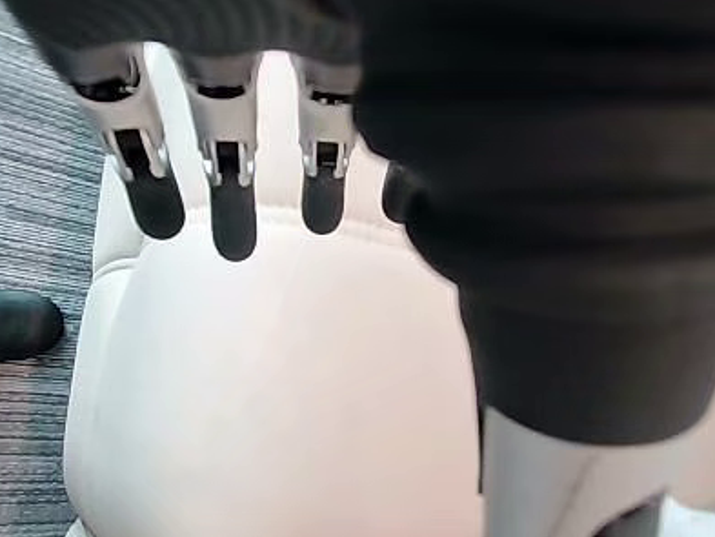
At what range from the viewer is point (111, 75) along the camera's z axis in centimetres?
11.9

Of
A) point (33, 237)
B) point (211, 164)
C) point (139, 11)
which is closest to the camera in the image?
point (139, 11)

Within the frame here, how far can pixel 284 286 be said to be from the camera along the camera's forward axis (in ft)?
0.81

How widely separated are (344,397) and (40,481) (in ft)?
1.46

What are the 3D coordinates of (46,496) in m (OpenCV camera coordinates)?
(-0.316, 0.228, 0.514)

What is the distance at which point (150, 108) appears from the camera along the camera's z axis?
0.14 m

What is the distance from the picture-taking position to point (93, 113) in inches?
5.17

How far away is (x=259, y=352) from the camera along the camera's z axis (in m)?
0.24

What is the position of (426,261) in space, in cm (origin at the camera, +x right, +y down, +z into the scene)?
(0.8, -0.1, 6.4)

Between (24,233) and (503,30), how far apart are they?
0.61 m

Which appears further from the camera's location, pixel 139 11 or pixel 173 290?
pixel 173 290

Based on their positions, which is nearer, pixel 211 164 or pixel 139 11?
pixel 139 11

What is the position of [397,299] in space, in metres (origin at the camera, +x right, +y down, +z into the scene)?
(0.018, 0.015, 0.258)

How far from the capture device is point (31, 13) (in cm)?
7.4

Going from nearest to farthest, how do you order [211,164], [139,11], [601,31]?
[601,31]
[139,11]
[211,164]

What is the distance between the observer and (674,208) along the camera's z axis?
0.171 feet

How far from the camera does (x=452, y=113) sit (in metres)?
0.05

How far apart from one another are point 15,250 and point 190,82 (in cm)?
51.4

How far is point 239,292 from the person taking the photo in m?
0.25

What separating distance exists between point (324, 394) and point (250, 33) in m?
0.18

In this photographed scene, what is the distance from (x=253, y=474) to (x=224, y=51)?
191mm

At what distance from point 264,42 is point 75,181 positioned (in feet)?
1.95

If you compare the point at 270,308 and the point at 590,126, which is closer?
the point at 590,126
